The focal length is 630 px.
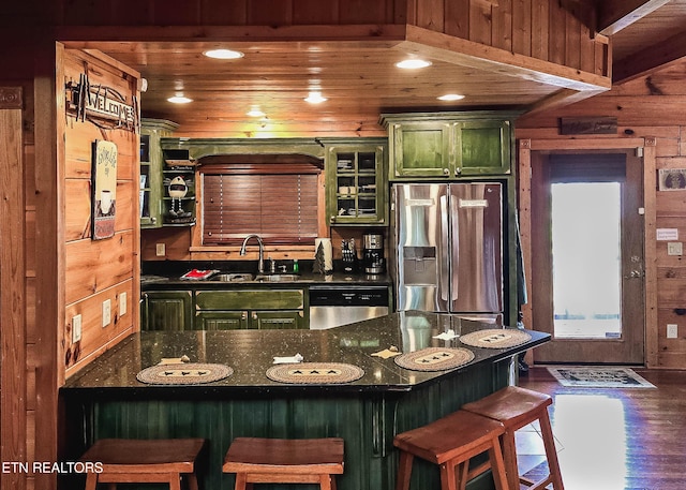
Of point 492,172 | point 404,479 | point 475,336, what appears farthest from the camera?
point 492,172

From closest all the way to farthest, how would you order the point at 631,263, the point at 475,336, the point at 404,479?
1. the point at 404,479
2. the point at 475,336
3. the point at 631,263

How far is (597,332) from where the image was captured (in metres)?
6.01

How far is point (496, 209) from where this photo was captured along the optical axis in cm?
501

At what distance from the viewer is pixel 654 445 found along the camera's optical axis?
3.98 metres

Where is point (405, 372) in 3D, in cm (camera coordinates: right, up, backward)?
(26, -52, -258)

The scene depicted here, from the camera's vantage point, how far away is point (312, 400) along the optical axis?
2562 millimetres

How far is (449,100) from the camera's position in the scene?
15.4ft

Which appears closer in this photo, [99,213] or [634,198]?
[99,213]

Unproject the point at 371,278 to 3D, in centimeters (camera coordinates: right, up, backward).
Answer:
(24, -28, -539)

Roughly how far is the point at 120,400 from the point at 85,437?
22 cm

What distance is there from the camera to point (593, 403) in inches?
190

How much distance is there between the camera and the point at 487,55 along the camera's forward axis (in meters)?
3.00

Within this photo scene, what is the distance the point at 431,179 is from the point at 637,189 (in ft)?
7.17

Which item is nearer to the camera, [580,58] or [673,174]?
[580,58]

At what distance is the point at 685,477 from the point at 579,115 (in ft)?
11.3

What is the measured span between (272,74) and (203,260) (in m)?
2.54

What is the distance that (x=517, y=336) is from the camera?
326 cm

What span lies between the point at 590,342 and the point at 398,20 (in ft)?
14.4

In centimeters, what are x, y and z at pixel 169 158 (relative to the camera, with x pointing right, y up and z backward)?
(-154, 77, -562)

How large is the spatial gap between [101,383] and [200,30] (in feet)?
4.78

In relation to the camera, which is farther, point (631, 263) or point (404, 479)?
point (631, 263)

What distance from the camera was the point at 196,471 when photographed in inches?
96.0
